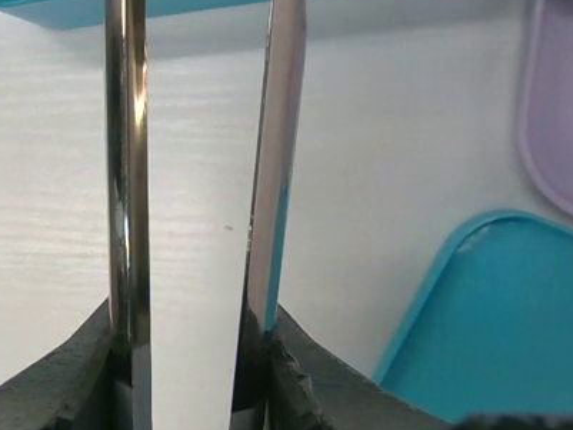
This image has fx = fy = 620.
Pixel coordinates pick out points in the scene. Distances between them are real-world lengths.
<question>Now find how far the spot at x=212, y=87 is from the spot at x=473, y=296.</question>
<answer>12.2 cm</answer>
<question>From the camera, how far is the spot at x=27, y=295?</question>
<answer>24.2 cm</answer>
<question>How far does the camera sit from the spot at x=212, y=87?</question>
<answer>22.8 cm</answer>
